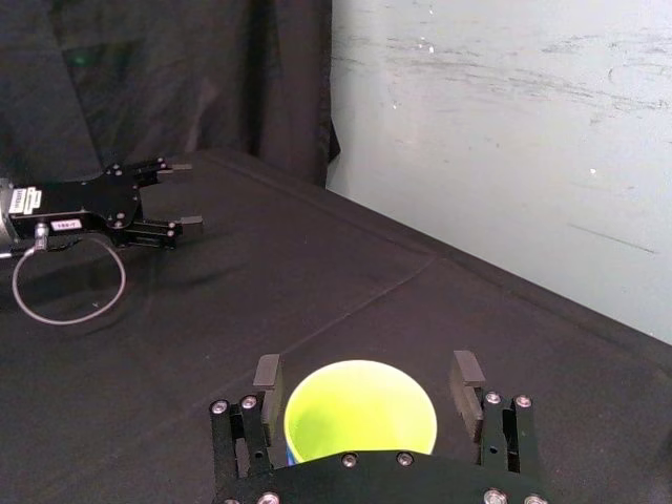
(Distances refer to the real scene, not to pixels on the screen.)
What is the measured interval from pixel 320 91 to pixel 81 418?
0.727 meters

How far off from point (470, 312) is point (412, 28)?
0.591 m

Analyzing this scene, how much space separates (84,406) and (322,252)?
0.281 metres

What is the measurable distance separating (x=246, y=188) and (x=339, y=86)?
43.7 centimetres

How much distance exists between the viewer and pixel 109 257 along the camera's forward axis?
489mm

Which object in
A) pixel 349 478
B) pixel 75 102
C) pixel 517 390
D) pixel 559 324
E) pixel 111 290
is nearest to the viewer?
pixel 349 478

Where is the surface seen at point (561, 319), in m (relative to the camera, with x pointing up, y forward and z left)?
(-0.057, 0.381, -0.205)

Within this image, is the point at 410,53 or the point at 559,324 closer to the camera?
the point at 559,324

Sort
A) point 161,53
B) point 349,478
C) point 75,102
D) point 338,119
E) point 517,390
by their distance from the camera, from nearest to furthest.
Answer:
point 349,478 < point 517,390 < point 75,102 < point 161,53 < point 338,119

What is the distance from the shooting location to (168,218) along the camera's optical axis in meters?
0.578

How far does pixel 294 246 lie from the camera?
1.670 ft

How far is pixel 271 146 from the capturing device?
0.923 m

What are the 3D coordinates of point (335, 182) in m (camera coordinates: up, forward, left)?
(0.204, 1.104, 0.013)

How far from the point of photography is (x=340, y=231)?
53.9 centimetres

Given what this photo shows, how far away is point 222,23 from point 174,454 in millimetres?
748

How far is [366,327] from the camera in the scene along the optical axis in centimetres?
38.0

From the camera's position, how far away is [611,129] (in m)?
0.555

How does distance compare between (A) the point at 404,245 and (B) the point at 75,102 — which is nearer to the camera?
(A) the point at 404,245

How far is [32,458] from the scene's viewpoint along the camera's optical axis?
27.4 centimetres

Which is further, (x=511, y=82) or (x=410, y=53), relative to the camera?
(x=410, y=53)

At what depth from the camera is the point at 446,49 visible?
0.711m

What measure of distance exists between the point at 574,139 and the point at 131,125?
2.440 ft

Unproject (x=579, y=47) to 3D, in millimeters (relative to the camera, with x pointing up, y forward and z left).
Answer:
(285, 552, -322)
